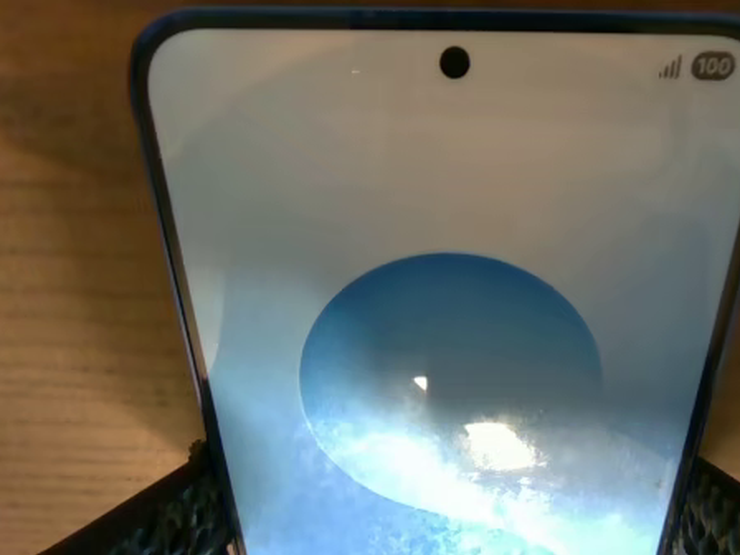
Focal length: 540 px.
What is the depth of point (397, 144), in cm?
6.2
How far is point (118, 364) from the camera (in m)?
0.09
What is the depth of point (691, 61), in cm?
5.8
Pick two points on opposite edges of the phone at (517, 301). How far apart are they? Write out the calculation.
Actual span ≈ 7.4 cm
Endpoints: (179, 301), (734, 301)
Span in the image = 734 - 179 = 555 px
